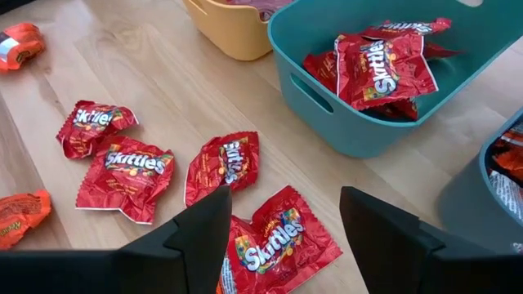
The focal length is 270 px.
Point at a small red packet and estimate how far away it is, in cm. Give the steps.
Location: (131, 170)
Endpoints: (117, 209), (138, 141)
Apparent span = √((138 − 117)² + (209 − 141)²) = 71 px
Physical span ≈ 6.4 cm
Distance from the camera = focal length × physical span / apparent span = 270 × 6.4 / 71 = 24.3 cm
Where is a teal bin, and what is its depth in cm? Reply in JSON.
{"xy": [307, 24], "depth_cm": 25.1}
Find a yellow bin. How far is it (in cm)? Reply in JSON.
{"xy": [231, 24], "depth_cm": 25.1}
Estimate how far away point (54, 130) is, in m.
0.272
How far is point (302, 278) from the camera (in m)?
0.192
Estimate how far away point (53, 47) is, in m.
0.333
